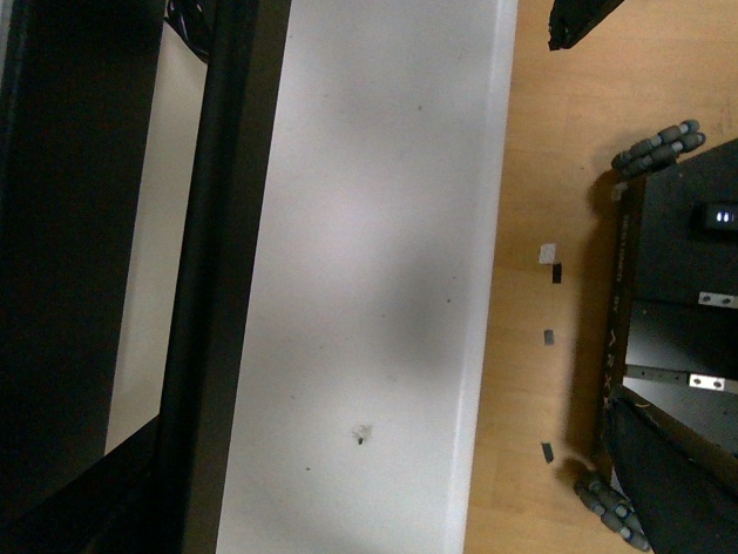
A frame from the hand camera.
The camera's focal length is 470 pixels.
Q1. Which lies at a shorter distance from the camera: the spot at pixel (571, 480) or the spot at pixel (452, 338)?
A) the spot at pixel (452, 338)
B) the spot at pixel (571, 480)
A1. A

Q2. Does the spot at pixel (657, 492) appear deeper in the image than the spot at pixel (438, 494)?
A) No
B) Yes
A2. A

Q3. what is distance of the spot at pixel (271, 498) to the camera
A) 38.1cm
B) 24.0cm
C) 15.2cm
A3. B

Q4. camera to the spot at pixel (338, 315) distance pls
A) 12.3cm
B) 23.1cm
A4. B

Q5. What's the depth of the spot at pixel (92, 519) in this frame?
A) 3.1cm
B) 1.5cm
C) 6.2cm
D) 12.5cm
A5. C

